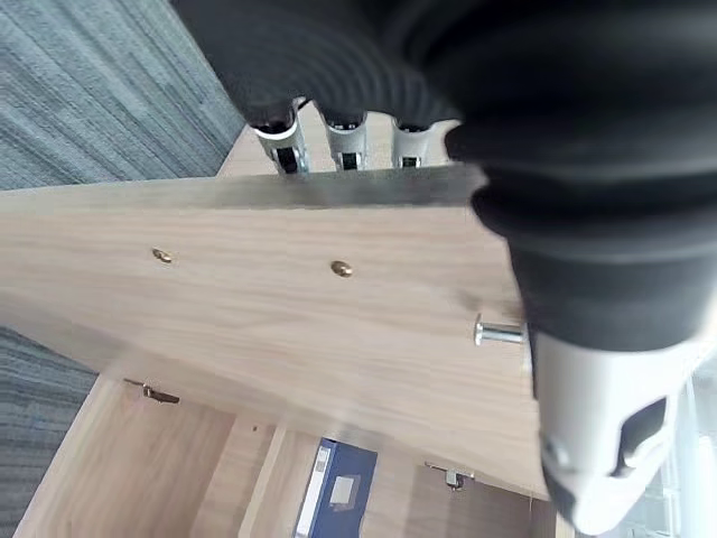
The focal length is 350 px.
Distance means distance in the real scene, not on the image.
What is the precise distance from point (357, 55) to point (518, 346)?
10.7 centimetres

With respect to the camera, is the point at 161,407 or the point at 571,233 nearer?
the point at 571,233

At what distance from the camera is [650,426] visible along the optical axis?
2.81 inches

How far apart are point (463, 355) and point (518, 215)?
0.323 feet

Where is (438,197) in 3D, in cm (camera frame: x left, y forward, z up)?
(-1.9, 9.3, 2.4)

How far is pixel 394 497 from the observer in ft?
2.046

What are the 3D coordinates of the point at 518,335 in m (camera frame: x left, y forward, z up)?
(-0.052, 0.121, -0.016)

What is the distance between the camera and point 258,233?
0.123m

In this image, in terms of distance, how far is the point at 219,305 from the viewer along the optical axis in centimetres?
18.1

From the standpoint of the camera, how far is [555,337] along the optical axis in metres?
0.070

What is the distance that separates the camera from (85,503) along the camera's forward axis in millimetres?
487

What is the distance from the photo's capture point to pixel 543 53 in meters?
0.043

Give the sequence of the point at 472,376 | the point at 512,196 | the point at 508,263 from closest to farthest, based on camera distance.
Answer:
the point at 512,196
the point at 508,263
the point at 472,376

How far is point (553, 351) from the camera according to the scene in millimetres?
73

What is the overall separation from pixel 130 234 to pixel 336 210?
0.103 m

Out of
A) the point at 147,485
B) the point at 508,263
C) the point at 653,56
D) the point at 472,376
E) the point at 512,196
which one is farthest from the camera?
the point at 147,485

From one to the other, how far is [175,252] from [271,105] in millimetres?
81

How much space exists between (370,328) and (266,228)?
0.065 metres

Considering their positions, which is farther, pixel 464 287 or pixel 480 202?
pixel 464 287

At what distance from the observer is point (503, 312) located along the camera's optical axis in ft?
0.379

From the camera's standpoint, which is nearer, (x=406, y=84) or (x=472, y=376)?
(x=406, y=84)

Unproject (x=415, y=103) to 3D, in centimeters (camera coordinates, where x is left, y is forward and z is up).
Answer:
(-1.0, 7.2, 3.8)

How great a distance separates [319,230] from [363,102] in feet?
0.146
